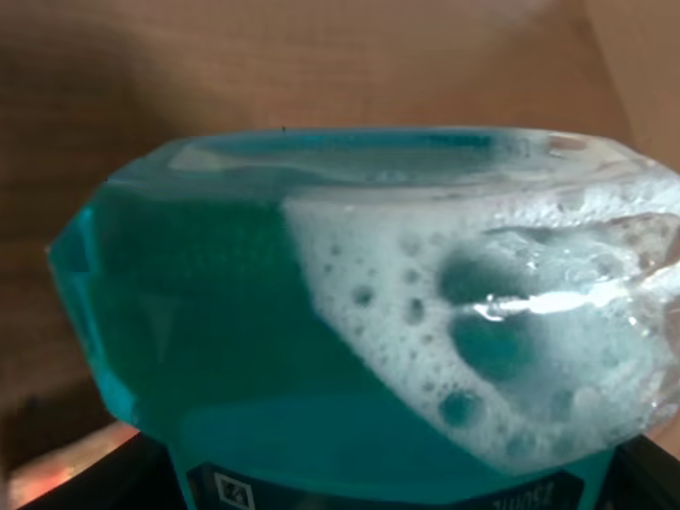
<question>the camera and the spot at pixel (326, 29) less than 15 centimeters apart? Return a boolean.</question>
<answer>false</answer>
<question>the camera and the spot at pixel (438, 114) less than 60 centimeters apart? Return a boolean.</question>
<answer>true</answer>
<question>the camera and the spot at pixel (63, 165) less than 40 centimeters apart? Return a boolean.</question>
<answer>true</answer>
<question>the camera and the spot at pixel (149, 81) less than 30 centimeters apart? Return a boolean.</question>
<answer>true</answer>
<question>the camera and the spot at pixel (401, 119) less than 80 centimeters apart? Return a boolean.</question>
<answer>true</answer>
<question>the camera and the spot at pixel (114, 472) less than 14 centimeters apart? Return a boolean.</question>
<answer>true</answer>
